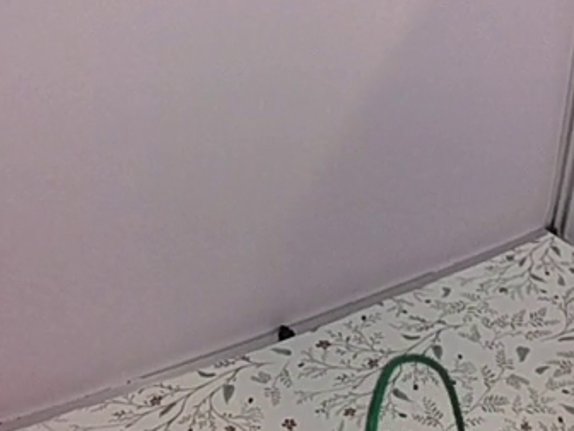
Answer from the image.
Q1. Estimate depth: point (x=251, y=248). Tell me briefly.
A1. Seen from the camera, point (x=251, y=248) lies at a depth of 75.0 cm.

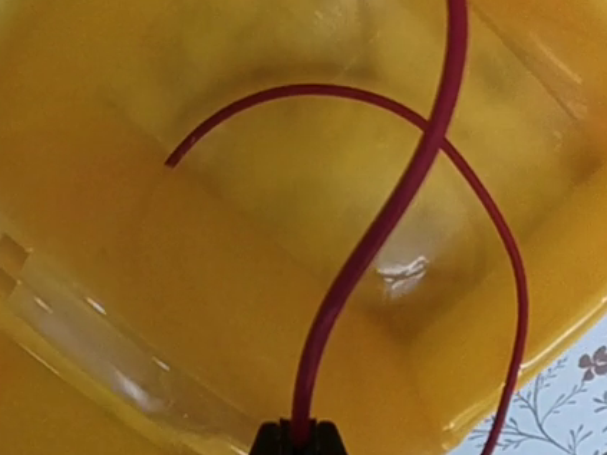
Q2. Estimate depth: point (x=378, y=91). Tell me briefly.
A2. Seen from the camera, point (x=378, y=91) lies at a depth of 14.3 cm.

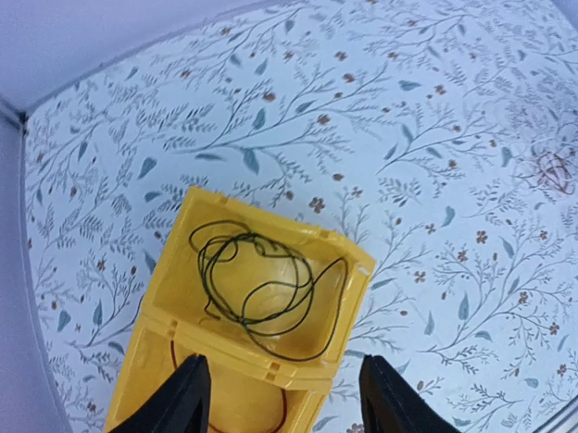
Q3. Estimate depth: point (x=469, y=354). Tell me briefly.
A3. Seen from the camera, point (x=469, y=354) lies at a depth of 28.9 cm.

